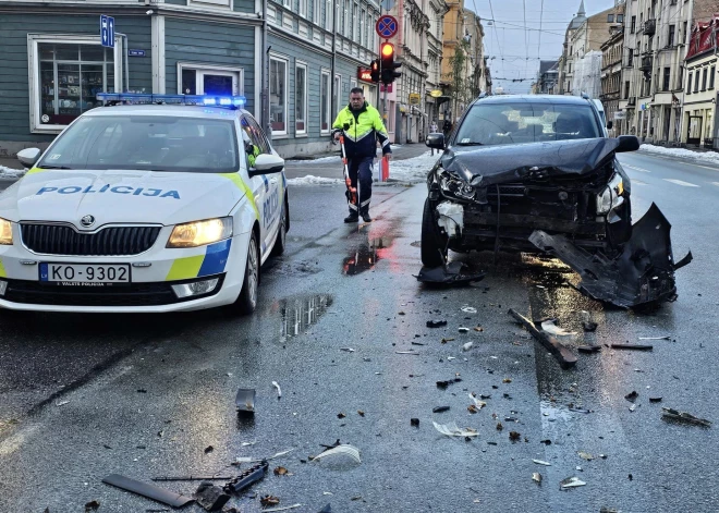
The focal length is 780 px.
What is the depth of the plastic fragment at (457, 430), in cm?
375.0
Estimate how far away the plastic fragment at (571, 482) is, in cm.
320.7
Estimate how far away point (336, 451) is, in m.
3.479
